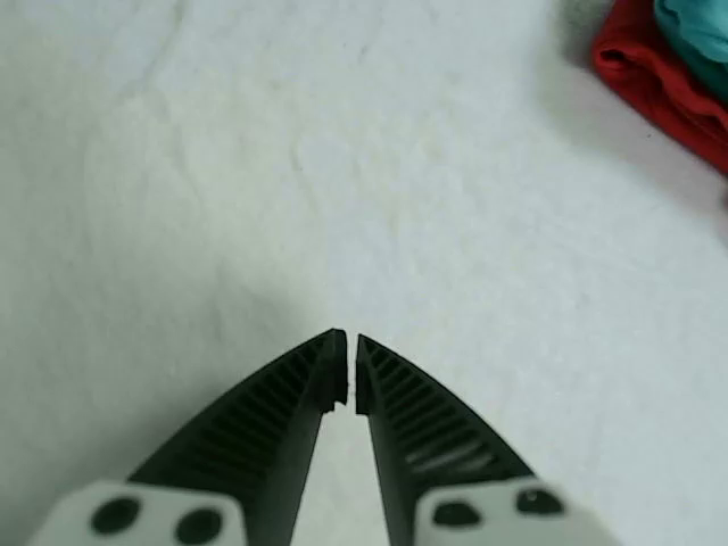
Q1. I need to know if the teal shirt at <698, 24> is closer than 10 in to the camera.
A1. yep

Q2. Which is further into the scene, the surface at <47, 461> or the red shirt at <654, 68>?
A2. The red shirt at <654, 68>, by depth.

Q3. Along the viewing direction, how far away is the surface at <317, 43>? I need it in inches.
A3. Its depth is about 7.0 in.

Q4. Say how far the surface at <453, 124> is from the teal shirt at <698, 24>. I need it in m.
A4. Somewhere around 0.083 m.

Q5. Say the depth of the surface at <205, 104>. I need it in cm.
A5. 16.2 cm, roughly.

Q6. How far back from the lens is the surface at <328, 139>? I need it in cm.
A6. Depth: 16.9 cm.

